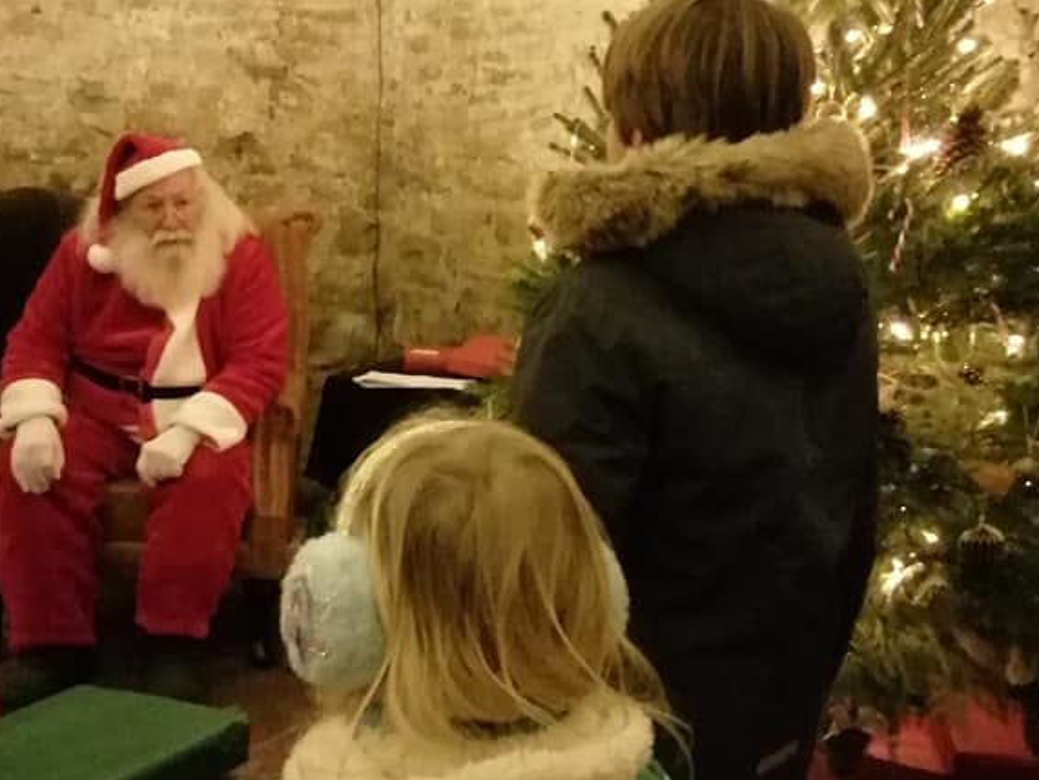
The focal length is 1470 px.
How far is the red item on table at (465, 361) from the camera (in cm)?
463.7
